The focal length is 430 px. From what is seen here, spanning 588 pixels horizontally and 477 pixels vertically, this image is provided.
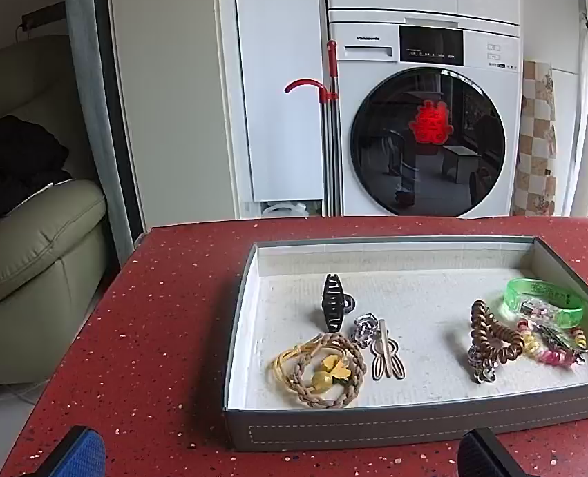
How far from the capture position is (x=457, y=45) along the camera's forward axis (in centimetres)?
112.3

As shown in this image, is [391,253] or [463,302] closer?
[463,302]

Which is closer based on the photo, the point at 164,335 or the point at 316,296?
the point at 164,335

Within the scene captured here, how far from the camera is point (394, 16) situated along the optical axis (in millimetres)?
1103

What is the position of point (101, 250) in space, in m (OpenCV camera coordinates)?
(-0.532, 0.019, 1.100)

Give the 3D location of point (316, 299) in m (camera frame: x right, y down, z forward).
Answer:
(0.020, 0.053, 0.368)

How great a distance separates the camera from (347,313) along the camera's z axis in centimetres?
34.4

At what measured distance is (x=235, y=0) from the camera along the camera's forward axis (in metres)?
1.136

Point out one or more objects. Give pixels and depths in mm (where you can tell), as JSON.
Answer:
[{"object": "brown spiral hair tie", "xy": [495, 335]}, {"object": "braided tan hair tie", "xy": [320, 370]}, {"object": "grey tray", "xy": [435, 424], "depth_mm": 213}, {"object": "beaded bracelet", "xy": [557, 346]}, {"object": "green bangle", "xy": [545, 301]}]

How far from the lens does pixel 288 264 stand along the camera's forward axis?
407mm

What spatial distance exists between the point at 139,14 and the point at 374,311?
90.8cm

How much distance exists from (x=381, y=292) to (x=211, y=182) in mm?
759

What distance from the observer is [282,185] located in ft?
4.538

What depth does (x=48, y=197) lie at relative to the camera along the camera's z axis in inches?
36.67

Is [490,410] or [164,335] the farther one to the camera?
[164,335]

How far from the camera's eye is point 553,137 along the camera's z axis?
4.140ft

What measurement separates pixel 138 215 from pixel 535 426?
1070 mm

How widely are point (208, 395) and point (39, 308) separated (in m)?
0.745
